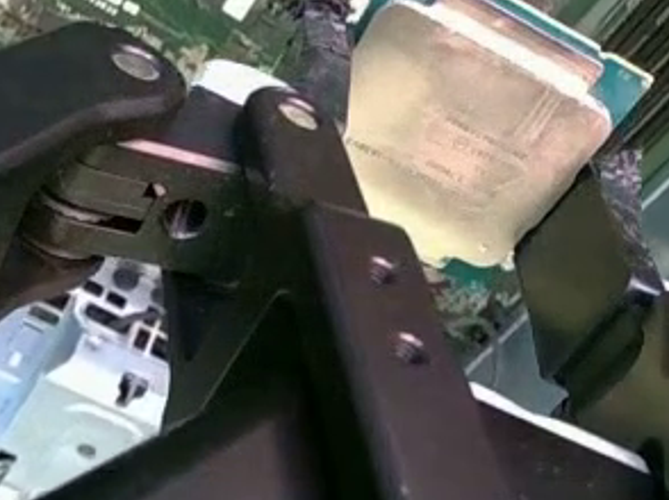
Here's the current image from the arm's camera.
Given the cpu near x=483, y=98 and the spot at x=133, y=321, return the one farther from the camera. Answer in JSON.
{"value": "spot at x=133, y=321"}
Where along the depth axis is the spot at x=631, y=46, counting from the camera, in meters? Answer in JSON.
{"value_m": 0.271}
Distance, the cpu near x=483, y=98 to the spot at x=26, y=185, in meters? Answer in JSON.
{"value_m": 0.074}
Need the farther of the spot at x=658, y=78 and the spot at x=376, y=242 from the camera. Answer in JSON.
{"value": "spot at x=658, y=78"}
